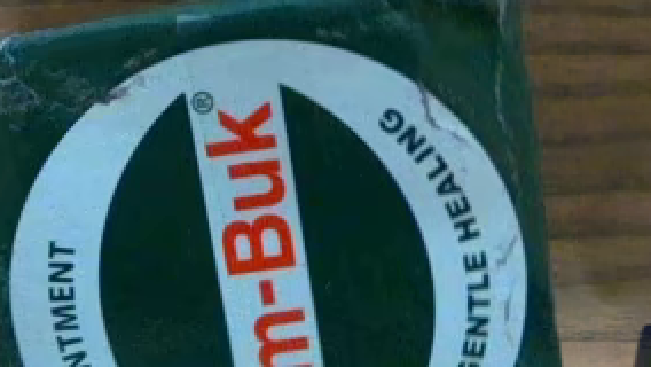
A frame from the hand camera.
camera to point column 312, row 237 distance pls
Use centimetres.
I'd estimate 7.6 centimetres.
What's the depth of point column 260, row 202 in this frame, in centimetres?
The depth is 7.5 centimetres.
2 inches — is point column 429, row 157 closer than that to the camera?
Nope.
